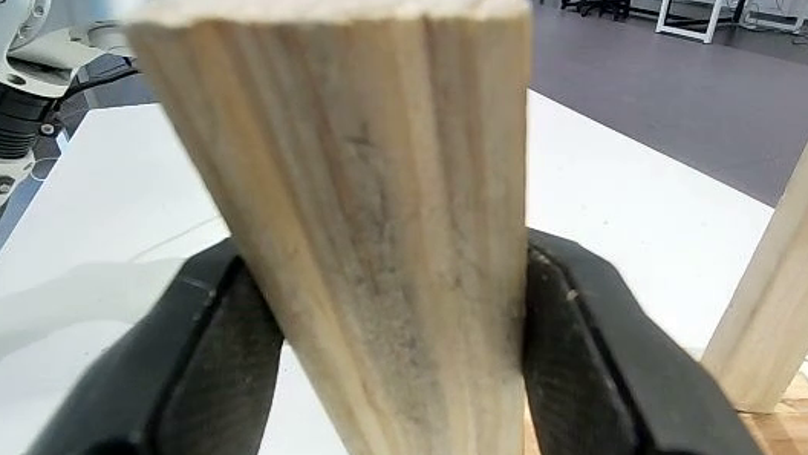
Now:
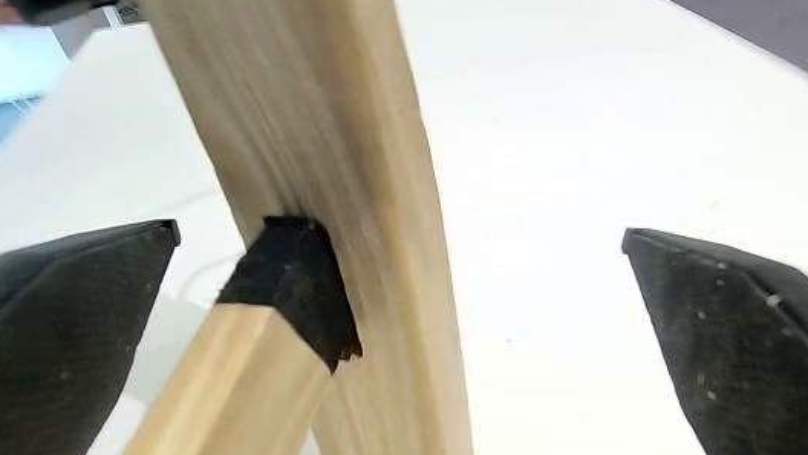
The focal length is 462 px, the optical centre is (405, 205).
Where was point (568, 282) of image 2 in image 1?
hidden
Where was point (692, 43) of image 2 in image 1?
[579, 133]
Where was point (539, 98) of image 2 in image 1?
hidden
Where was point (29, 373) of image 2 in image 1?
on the gripper
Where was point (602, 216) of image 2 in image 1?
hidden
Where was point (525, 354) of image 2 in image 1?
hidden
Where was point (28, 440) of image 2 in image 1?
on the gripper
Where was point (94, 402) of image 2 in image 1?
on the gripper
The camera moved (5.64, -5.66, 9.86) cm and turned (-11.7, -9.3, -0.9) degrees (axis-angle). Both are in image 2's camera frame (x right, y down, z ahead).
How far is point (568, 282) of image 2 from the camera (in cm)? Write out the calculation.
Match in image 1: hidden, so can't triangulate
Depth by eye ≈ 24.5 cm
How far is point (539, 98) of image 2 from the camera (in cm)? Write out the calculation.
Match in image 1: hidden, so can't triangulate
Depth by eye ≈ 38.3 cm
